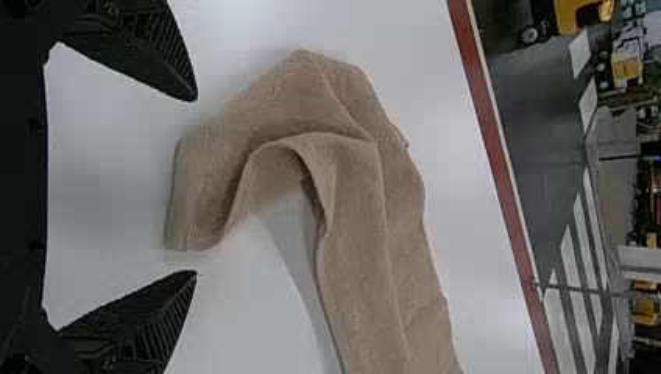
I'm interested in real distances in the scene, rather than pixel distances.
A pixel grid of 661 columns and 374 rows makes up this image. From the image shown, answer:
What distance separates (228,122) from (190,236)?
0.09 metres

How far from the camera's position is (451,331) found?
45.1cm

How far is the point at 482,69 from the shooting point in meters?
2.72

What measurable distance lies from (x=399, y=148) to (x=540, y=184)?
12.676 ft

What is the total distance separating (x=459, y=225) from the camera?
1.617 feet

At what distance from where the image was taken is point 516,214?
9.871 ft

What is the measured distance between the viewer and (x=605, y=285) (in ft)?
18.30

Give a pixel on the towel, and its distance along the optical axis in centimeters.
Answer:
(351,187), 33.0 centimeters

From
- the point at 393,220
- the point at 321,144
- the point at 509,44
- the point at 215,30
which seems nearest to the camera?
the point at 215,30

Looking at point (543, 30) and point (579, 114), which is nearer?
point (543, 30)

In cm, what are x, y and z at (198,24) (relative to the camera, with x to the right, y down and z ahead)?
(-9.7, -11.9, 24.7)

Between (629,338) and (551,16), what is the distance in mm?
6680

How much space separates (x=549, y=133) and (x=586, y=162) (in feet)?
6.95

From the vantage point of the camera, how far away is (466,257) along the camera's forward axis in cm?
50.4

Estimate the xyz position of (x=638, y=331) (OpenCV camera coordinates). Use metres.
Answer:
(6.032, 2.858, 6.568)

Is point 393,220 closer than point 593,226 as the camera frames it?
Yes

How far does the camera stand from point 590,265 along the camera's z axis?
193.38 inches

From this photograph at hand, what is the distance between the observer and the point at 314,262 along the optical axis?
0.32 metres
